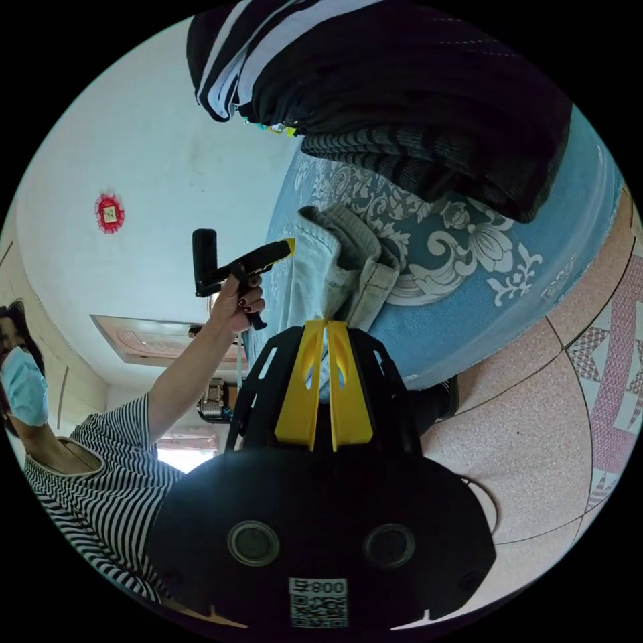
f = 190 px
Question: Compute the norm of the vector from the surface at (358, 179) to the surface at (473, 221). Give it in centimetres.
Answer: Around 27.0 cm

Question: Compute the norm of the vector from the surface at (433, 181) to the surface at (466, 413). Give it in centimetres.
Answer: Around 111.0 cm

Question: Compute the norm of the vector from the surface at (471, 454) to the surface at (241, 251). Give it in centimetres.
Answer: Around 219.6 cm

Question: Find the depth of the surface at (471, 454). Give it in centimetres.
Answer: Around 69.8 cm

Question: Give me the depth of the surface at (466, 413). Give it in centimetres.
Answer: Around 77.8 cm

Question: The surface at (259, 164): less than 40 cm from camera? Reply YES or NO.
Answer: NO

